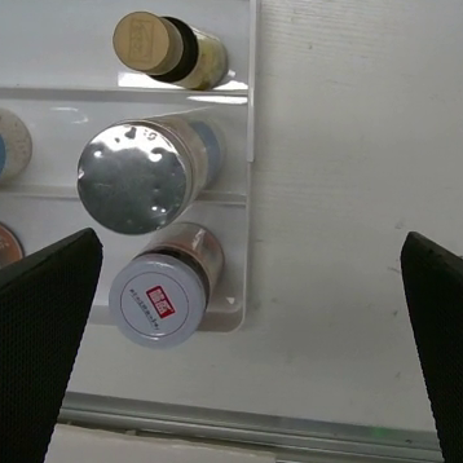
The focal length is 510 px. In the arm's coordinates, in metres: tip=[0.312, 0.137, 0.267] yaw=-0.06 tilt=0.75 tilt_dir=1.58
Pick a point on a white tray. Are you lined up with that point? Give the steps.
White tray: pixel (16, 36)
Where the gripper would land if lowered straight down: (285, 162)
Error right in the picture ≈ -0.209 m
Error up in the picture ≈ 0.097 m
Picture right, in the arm's axes = (cos(yaw), sin(yaw)) = (cos(-0.06), sin(-0.06)) = (0.998, -0.060)
Picture up, in the arm's axes = (-sin(yaw), cos(yaw)) = (0.060, 0.998)
Move = error right × picture right + error up × picture up = -0.209 × (0.998, -0.060) + 0.097 × (0.060, 0.998) = (-0.203, 0.109) m
Goal = tip + move = (0.312, 0.137) + (-0.203, 0.109) = (0.109, 0.246) m
Length of the move = √((-0.203)² + 0.109²) = 0.230 m
Lined up (within 0.02 m)? 0.230 ≥ 0.02, so no
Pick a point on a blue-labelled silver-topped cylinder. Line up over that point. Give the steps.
Blue-labelled silver-topped cylinder: pixel (142, 171)
Where the gripper would land if lowered straight down: (285, 162)
Error right in the picture ≈ -0.064 m
Error up in the picture ≈ 0.009 m
Picture right, in the arm's axes = (cos(yaw), sin(yaw)) = (cos(-0.06), sin(-0.06)) = (0.998, -0.060)
Picture up, in the arm's axes = (-sin(yaw), cos(yaw)) = (0.060, 0.998)
Move = error right × picture right + error up × picture up = -0.064 × (0.998, -0.060) + 0.009 × (0.060, 0.998) = (-0.063, 0.013) m
Goal = tip + move = (0.312, 0.137) + (-0.063, 0.013) = (0.249, 0.150) m
Length of the move = √((-0.063)² + 0.013²) = 0.064 m
Lined up already (within 0.02 m)? 0.064 ≥ 0.02, so no
